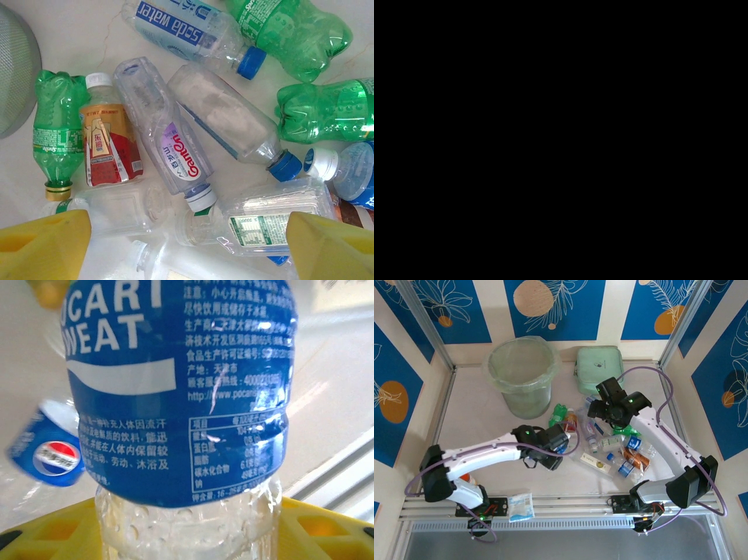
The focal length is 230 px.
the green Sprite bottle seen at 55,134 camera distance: 27 cm
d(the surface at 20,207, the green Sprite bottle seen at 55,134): 17 cm
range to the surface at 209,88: 23 cm
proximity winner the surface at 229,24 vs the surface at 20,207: the surface at 229,24
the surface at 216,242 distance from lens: 23 cm
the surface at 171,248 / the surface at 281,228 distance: 16 cm
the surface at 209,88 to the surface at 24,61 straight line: 25 cm
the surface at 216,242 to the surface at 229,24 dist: 22 cm
